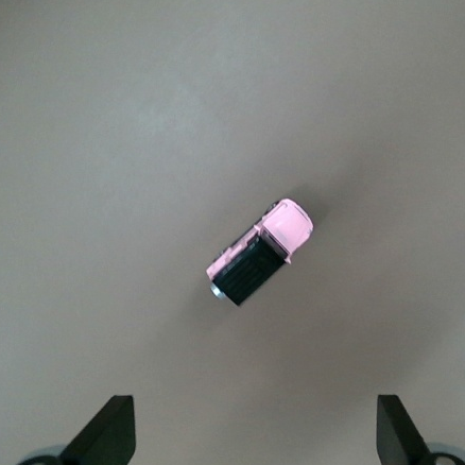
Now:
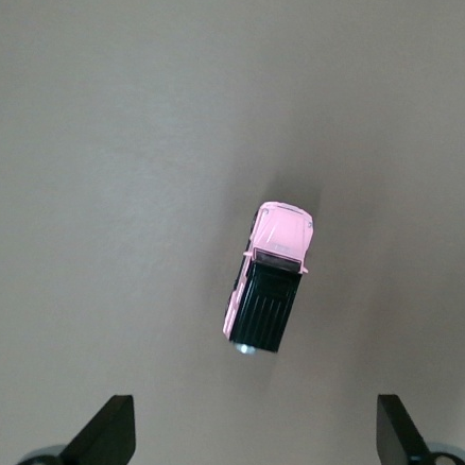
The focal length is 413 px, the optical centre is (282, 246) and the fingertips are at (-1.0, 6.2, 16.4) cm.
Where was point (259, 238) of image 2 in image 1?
[270, 221]
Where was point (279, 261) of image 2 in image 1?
[275, 245]
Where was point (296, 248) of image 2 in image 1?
[291, 243]
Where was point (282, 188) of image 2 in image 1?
[303, 195]
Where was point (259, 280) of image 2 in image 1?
[255, 250]
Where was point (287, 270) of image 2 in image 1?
[277, 253]
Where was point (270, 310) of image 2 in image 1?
[250, 274]
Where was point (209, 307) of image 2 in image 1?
[204, 248]
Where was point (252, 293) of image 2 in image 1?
[244, 256]
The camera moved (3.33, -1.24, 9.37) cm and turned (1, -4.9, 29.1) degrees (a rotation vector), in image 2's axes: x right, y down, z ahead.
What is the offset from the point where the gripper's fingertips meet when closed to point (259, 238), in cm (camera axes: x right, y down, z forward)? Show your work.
In image 1: (270, 221)
Lens distortion: small
Without the rotation = (270, 221) rotated by (-1, 4.9, -29.1) degrees = (295, 228)
Shift in x = 295 - 259 = 36 px
Pixels from centre = 295 - 282 = 13 px
Depth = (focal length × move right - pixels from centre × move ahead) / shift = (413 × 3.33 - 13 × 9.37) / 36 = (1375.29 - 121.81) / 36 = 1253.48 / 36 = 34.8 cm
Right of the camera = (x - centre x) × depth / focal length = (259 - 282) × 34.8 / 413 = -1.9 cm
Down from the camera = (y - centre y) × depth / focal length = (238 - 246) × 34.8 / 413 = -0.7 cm
From the fingertips = (right, down, depth) - fingertips = (-1.9, -0.7, 34.8) - (-1.0, 6.2, 16.4) = (-0.9, -6.9, 18.4) cm
Would closing now pinch that exact spot? no
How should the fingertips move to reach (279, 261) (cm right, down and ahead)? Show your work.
In image 1: (275, 245)
Lens distortion: small
Without the rotation = (275, 245) rotated by (-1, 4.9, -29.1) degrees = (311, 247)
Shift in x = 311 - 279 = 32 px
Pixels from centre = 311 - 282 = 29 px
Depth = (focal length × move right - pixels from centre × move ahead) / shift = (413 × 3.33 - 29 × 9.37) / 32 = (1375.29 - 271.73) / 32 = 1103.56 / 32 = 34.5 cm
Right of the camera = (x - centre x) × depth / focal length = (279 - 282) × 34.5 / 413 = -0.3 cm
Down from the camera = (y - centre y) × depth / focal length = (261 - 246) × 34.5 / 413 = 1.3 cm
From the fingertips = (right, down, depth) - fingertips = (-0.3, 1.3, 34.5) - (-1.0, 6.2, 16.4) = (0.7, -4.9, 18.1) cm
Would closing now pinch that exact spot? no
